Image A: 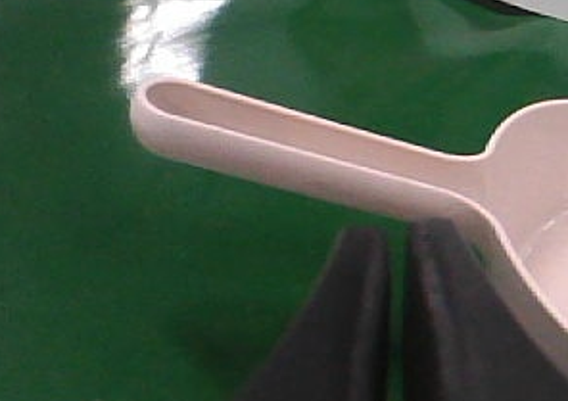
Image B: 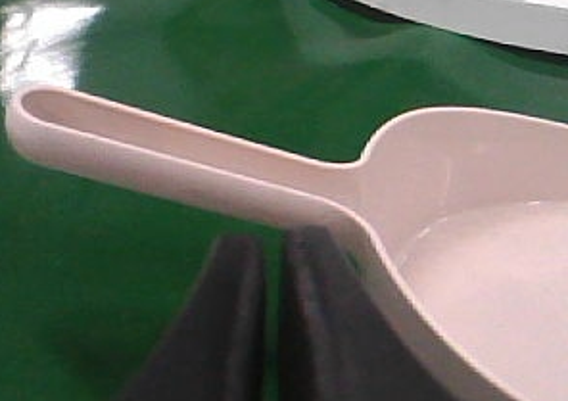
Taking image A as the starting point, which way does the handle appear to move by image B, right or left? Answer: left
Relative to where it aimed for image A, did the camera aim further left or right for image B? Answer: right
